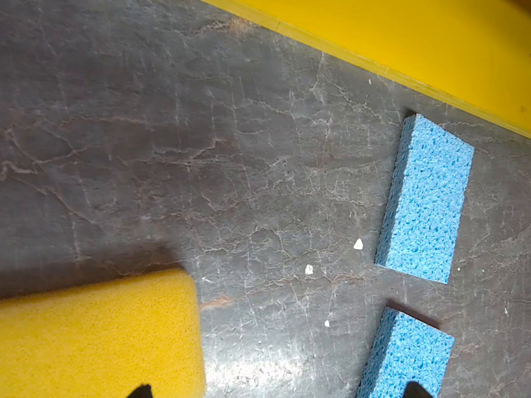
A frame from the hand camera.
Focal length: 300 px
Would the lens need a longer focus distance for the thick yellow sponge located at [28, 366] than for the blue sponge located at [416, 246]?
no
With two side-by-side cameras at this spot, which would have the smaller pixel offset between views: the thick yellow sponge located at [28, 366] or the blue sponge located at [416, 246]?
the blue sponge
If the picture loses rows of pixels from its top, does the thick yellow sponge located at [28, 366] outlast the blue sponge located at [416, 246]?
yes
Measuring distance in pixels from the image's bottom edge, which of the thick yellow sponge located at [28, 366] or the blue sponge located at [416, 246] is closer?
the thick yellow sponge
